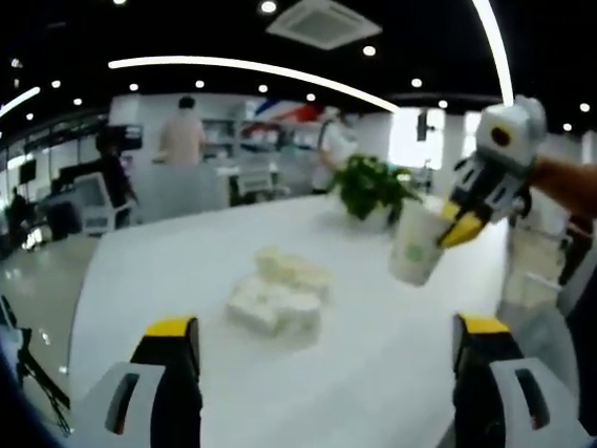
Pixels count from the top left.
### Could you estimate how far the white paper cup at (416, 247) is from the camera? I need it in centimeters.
Roughly 20.2 cm.

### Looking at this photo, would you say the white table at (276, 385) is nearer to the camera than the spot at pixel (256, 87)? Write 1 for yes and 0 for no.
1

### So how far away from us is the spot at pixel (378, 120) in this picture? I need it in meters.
That's 5.790 m.

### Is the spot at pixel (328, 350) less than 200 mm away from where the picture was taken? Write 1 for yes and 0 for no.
0

